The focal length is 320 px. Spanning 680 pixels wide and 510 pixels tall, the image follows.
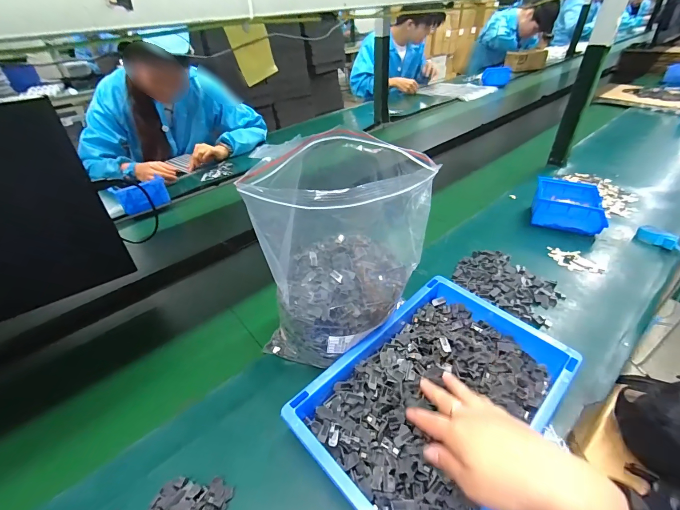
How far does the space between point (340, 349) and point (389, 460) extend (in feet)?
0.411

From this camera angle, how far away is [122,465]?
1.251 feet

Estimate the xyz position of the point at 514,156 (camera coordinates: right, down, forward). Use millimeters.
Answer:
(561, -316, 1042)

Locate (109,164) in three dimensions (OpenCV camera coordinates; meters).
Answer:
(-0.757, -0.298, 1.066)

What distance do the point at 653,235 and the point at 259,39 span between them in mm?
1058

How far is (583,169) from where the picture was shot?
1.125m

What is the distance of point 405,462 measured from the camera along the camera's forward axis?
0.337 m

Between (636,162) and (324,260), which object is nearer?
(324,260)

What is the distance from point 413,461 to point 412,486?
0.021 meters

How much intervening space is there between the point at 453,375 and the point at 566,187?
1.976 ft

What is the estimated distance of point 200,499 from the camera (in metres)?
0.341

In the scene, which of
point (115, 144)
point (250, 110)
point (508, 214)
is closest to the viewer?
point (508, 214)

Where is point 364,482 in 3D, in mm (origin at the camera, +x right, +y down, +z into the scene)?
(24, 230, 328)

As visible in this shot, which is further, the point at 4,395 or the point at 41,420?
the point at 4,395

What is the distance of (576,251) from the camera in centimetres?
65.6

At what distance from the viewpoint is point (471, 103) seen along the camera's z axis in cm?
167.7

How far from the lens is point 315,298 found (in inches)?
14.99

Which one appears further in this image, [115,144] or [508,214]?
[115,144]

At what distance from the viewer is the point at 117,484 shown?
14.33 inches

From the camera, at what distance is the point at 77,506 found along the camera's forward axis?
34.8cm

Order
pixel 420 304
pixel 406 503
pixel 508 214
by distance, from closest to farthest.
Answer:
pixel 406 503, pixel 420 304, pixel 508 214

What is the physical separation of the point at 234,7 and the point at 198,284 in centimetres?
50.8

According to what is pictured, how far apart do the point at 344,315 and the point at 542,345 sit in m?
0.268
